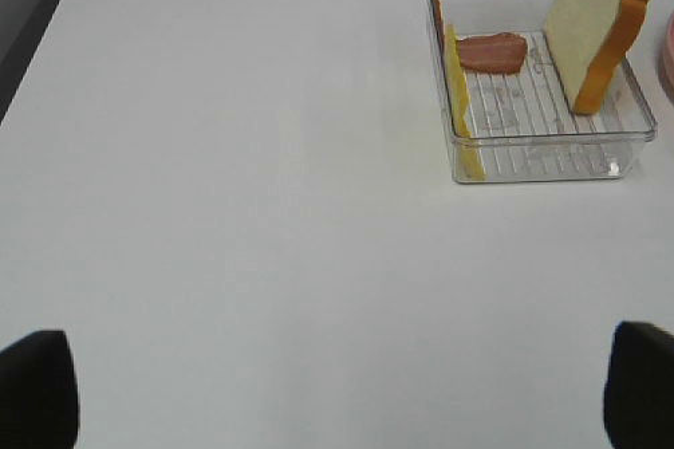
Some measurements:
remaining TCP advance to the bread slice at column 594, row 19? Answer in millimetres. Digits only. 387
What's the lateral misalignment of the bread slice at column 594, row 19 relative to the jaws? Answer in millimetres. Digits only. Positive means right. +187
